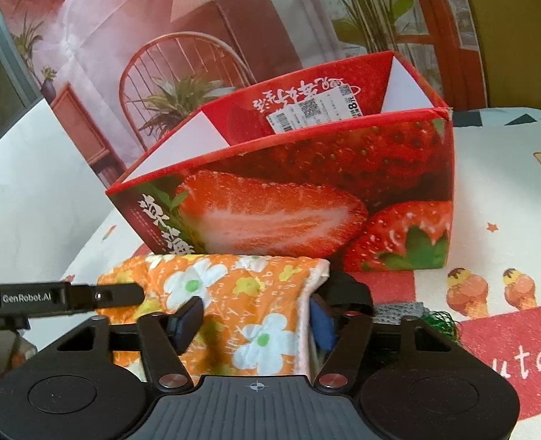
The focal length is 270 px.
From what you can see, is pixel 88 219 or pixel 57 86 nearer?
pixel 57 86

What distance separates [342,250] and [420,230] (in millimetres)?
64

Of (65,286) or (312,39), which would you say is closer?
(65,286)

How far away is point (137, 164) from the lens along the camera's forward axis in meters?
0.299

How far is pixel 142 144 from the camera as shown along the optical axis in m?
0.766

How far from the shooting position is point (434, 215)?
0.518 ft

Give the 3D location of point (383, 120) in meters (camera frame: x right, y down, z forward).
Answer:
(0.060, -0.053, 0.129)

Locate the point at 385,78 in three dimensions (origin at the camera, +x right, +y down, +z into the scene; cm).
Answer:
(15.1, -18.4, 29.6)

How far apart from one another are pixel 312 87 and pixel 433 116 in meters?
0.256

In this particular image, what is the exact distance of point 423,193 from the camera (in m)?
0.150

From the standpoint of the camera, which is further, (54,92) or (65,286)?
(54,92)

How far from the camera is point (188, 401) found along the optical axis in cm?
4.6

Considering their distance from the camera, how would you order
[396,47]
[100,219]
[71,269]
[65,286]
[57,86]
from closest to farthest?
[65,286] → [396,47] → [71,269] → [57,86] → [100,219]

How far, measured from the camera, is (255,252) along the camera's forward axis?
0.245 m

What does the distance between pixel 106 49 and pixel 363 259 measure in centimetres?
80.9

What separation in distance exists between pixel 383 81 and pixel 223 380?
14.38 inches

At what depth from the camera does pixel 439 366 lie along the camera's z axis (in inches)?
2.10

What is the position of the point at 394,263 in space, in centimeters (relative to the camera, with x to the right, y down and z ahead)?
(10.0, 3.3, 20.1)

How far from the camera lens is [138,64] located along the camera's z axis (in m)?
0.575

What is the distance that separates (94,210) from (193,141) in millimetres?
1013

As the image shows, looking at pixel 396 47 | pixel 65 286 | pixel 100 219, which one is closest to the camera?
pixel 65 286

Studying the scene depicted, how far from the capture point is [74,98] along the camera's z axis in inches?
26.49
